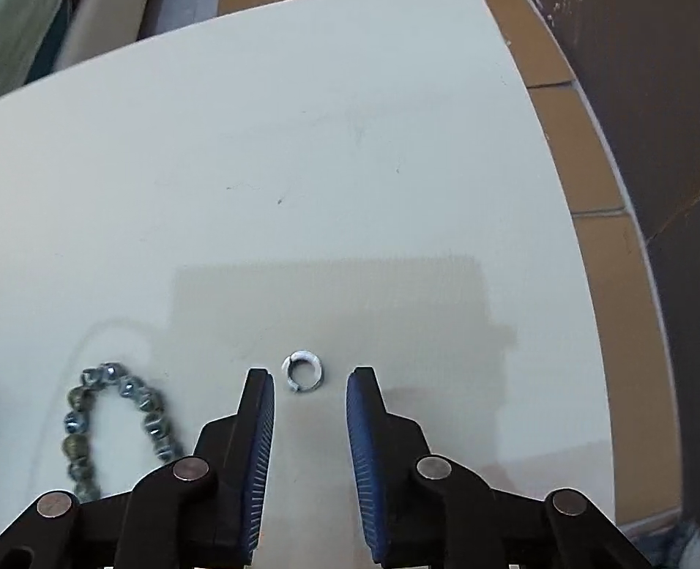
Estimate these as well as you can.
Give an estimate of the distance between the surface at (x=125, y=477) and the surface at (x=450, y=16). A rough figure will do. Tell me briefly.
Answer: Somewhere around 24 cm.
Give an estimate of the distance between the surface at (x=39, y=69) and the surface at (x=306, y=97). A rough figure will do. Tell me briefly.
Answer: Somewhere around 52 cm.
Give an estimate of the distance between the surface at (x=387, y=384) and the surface at (x=50, y=270). A rough figure will do. Tell me briefly.
Answer: Somewhere around 15 cm.
From the camera, how far is the surface at (x=125, y=477)? A rough figure will do. Tell me briefly.
Answer: Looks like 14 cm.
